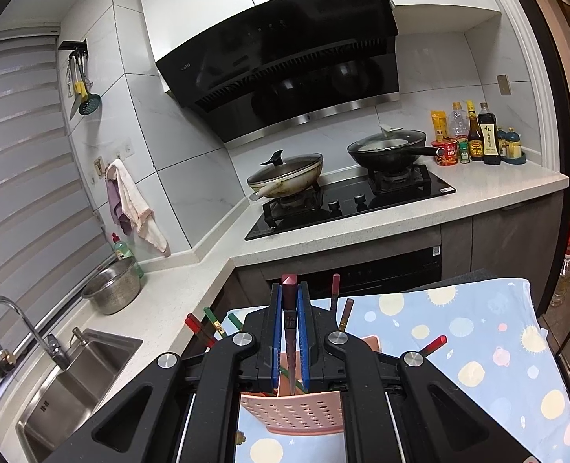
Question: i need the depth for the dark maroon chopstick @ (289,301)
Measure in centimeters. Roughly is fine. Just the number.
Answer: 11

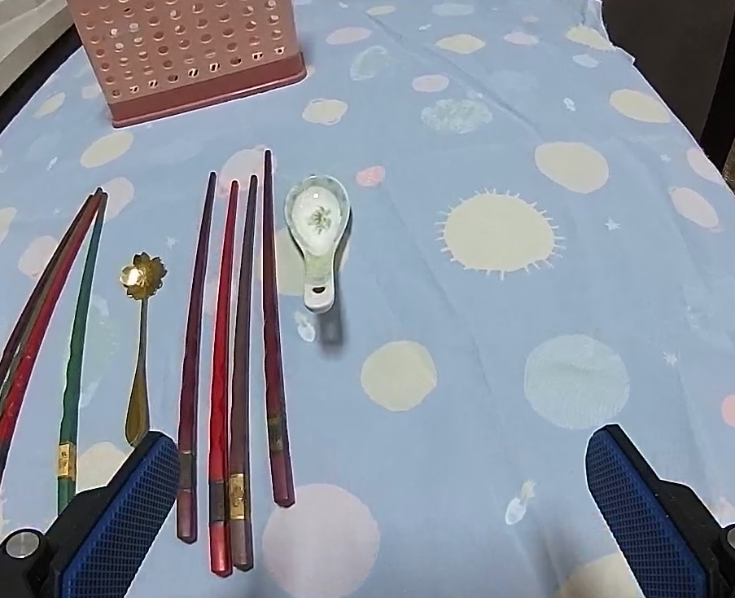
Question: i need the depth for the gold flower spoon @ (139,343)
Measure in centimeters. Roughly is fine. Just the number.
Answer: 25

